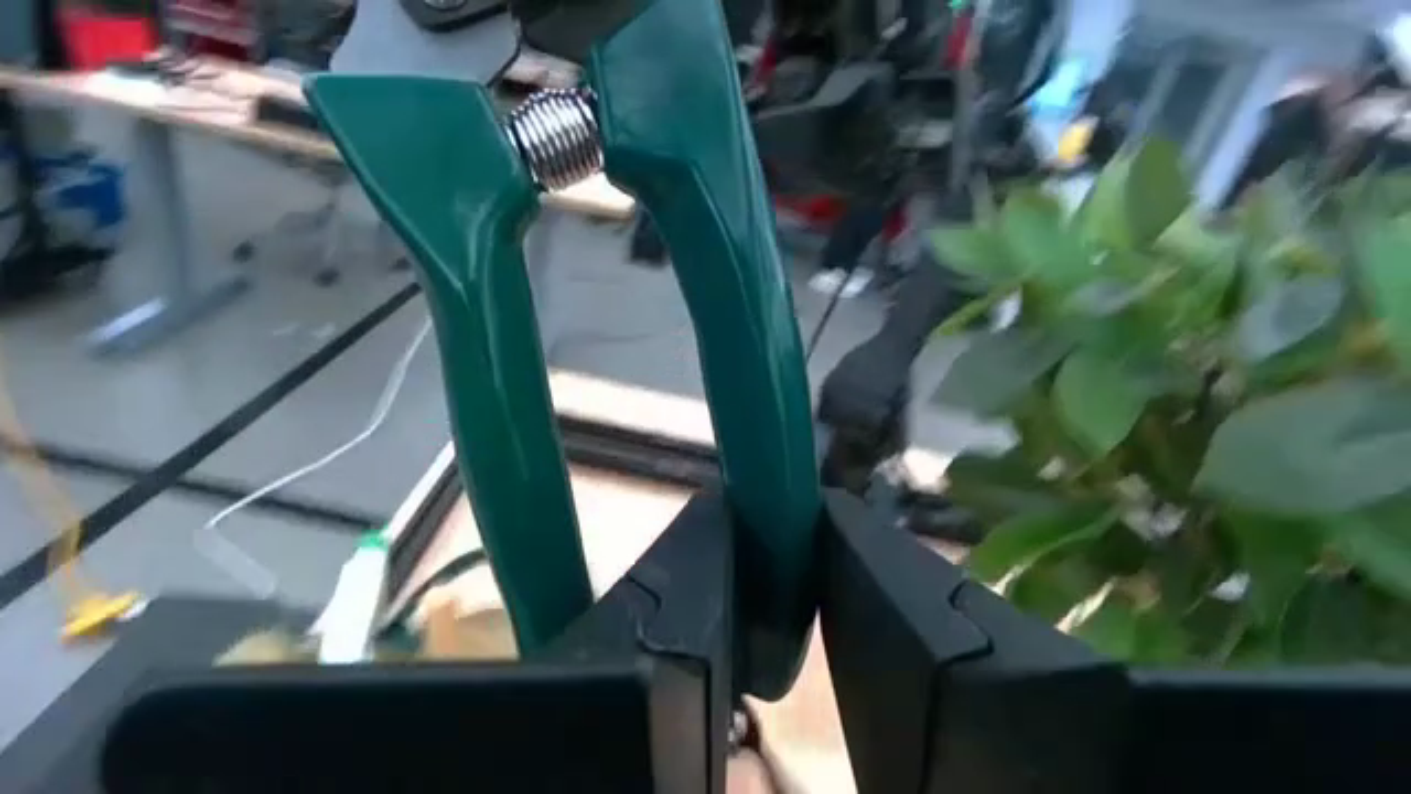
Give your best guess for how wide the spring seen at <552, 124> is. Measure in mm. 10 millimeters.
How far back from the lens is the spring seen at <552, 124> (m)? 0.088 meters.
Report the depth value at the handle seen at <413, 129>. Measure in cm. 8.5 centimeters.
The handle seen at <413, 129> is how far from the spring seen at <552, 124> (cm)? 1.6 centimeters.
